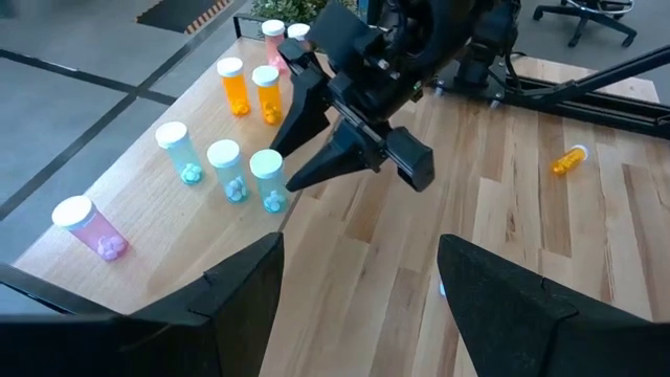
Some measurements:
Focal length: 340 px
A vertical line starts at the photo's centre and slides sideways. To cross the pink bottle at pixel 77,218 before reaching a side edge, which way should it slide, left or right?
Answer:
left
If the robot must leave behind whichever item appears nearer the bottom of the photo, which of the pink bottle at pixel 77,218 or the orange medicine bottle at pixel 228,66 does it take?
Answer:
the orange medicine bottle
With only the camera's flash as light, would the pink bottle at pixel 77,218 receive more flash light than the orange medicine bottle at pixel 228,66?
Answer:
yes
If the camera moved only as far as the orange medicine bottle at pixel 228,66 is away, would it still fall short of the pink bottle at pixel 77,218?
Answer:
no
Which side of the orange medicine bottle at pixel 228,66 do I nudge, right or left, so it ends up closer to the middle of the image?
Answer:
left
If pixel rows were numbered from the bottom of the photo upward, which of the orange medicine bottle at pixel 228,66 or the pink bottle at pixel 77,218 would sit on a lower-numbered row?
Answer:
the pink bottle
